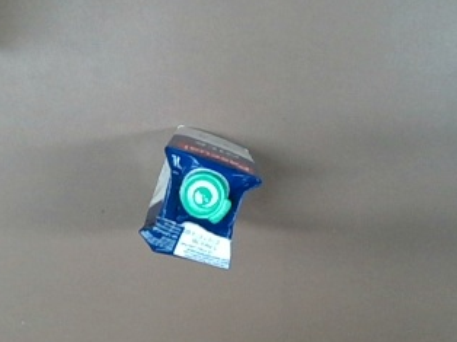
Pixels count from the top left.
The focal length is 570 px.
The breadth of the green cap at (203, 192) is about 3.5 cm.
